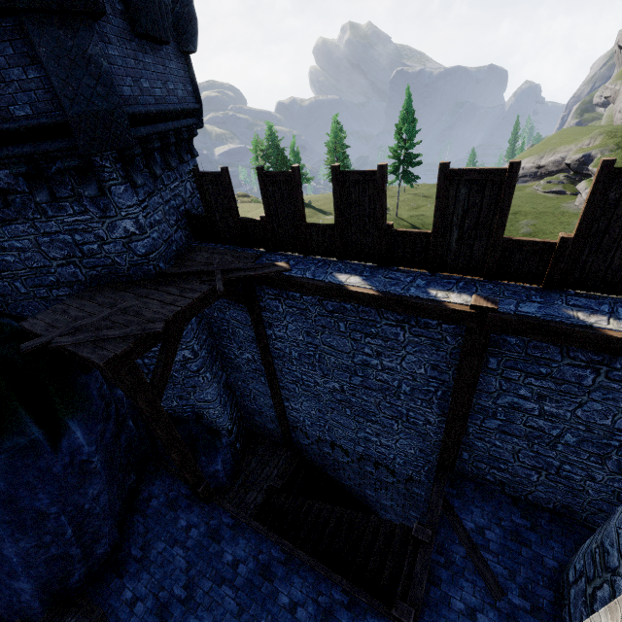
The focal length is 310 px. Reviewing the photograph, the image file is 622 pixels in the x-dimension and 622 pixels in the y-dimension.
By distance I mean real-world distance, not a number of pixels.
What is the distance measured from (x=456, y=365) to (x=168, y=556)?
7.63m

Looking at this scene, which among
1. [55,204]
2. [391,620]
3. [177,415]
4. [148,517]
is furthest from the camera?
[177,415]

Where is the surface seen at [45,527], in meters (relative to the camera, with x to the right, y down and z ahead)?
(-5.32, 4.33, 6.23)

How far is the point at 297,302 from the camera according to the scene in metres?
7.32

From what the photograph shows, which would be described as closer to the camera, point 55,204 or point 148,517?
point 55,204

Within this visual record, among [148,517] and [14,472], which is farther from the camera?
[148,517]

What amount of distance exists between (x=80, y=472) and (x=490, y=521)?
29.1 feet

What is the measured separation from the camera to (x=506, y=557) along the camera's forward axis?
6383 mm

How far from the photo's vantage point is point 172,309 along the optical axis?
6.06 m

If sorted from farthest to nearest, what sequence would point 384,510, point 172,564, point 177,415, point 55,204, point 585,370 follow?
point 384,510 > point 177,415 > point 172,564 > point 55,204 > point 585,370

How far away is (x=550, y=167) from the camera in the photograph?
52688mm

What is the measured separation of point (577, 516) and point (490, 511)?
1689mm

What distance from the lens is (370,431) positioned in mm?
8688

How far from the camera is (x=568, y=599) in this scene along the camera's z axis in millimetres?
5539

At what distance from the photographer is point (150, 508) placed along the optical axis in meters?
7.98

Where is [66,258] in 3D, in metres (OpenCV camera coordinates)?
(-5.53, -1.20, 7.04)

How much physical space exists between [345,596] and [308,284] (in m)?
6.29

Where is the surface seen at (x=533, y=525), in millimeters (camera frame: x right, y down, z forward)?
(4839, 4670, 6777)

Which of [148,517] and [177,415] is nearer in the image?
[148,517]

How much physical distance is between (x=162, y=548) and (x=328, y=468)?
18.8 ft

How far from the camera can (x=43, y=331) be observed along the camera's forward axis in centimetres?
592

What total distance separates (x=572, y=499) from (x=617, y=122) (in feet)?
255

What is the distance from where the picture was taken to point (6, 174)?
6039 millimetres
